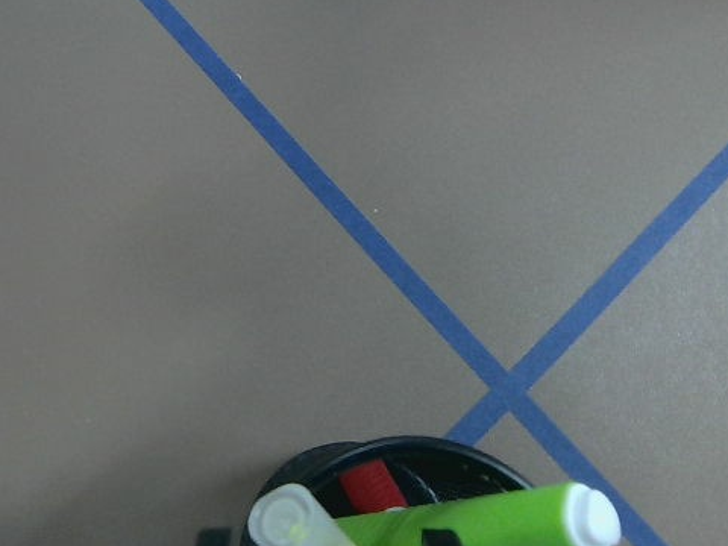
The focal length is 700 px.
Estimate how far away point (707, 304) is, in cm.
29.0
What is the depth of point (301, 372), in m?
0.27
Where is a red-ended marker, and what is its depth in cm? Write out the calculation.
Pixel: (372, 489)
Edge pixels: (351, 503), (393, 480)
Span in pixels = √((393 − 351)² + (503 − 480)²) = 48 px
Real span ≈ 1.7 cm
Distance from the camera = focal length × real span ÷ span in pixels = 700 × 1.7 ÷ 48 = 24.8 cm
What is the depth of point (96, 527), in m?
0.25
